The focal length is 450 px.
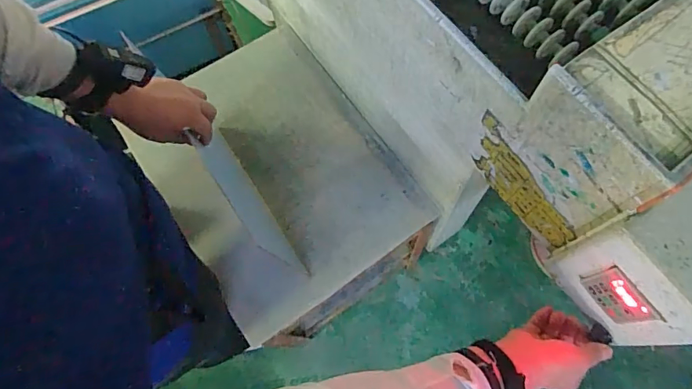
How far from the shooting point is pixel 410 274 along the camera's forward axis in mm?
1388

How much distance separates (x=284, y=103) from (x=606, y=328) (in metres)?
0.761

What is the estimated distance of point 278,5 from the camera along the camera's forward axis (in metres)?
1.059

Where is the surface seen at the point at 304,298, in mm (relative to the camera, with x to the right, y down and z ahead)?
(-77, 195, 864)

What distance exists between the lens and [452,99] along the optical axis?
55.7 centimetres

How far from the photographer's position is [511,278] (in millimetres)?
1334

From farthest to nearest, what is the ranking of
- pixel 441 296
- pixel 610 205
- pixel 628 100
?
pixel 441 296 → pixel 610 205 → pixel 628 100

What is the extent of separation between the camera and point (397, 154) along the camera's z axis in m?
0.930

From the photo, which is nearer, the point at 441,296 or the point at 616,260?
the point at 616,260

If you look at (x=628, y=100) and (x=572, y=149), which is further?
(x=572, y=149)

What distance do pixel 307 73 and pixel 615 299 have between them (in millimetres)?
798

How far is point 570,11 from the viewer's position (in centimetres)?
47.2

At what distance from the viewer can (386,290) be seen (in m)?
1.378

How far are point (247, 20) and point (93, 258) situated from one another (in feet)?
4.579

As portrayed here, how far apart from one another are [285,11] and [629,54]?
82.5 centimetres

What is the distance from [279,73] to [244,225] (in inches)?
14.53

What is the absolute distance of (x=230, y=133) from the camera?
0.982 m

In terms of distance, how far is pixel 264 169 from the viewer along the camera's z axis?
37.63 inches

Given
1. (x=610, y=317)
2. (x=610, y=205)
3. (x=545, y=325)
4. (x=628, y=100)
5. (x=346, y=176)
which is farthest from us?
(x=346, y=176)

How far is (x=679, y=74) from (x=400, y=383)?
1.228 feet

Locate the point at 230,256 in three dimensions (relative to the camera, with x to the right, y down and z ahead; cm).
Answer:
(-22.4, 11.9, 90.2)

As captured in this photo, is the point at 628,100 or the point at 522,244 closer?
the point at 628,100

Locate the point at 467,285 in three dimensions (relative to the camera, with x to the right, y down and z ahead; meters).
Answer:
(0.372, 0.276, 1.351)
